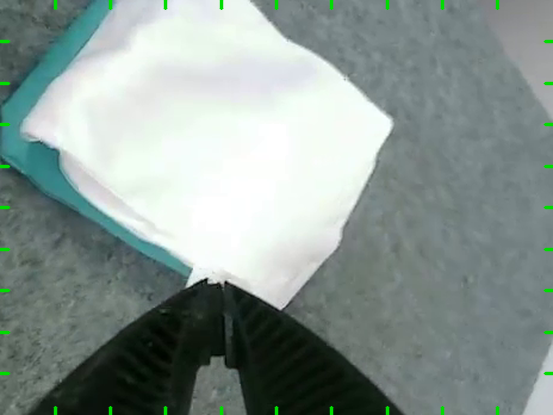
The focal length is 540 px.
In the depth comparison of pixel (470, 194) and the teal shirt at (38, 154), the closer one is the teal shirt at (38, 154).
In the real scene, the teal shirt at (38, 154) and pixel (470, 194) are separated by 33.6cm, point to point.
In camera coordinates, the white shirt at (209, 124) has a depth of 26.4cm.
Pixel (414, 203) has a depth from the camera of 41.5cm.
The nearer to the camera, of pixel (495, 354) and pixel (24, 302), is pixel (24, 302).
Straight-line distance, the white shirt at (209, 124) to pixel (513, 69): 32.8cm.
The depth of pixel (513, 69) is 47.8cm.
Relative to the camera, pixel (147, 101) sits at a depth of 24.8cm.
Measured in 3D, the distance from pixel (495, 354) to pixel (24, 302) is 38.5cm.
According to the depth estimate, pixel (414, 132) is 41.3cm from the camera.
